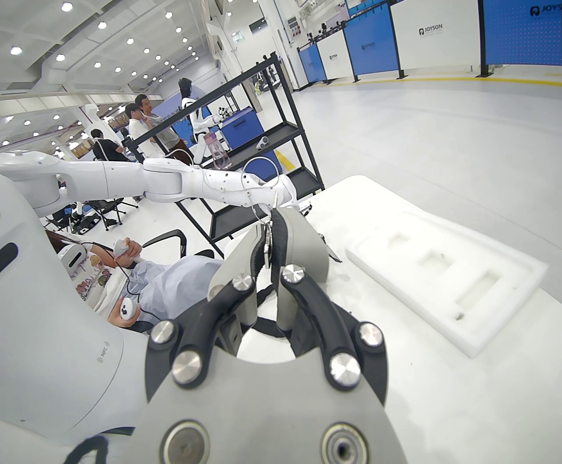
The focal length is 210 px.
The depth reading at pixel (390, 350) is 0.36 m.
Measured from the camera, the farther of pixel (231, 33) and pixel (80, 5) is pixel (231, 33).
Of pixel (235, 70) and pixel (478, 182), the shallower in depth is pixel (478, 182).
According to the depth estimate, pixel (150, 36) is 4.82 m from the camera.
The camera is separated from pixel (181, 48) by 5.41 m.
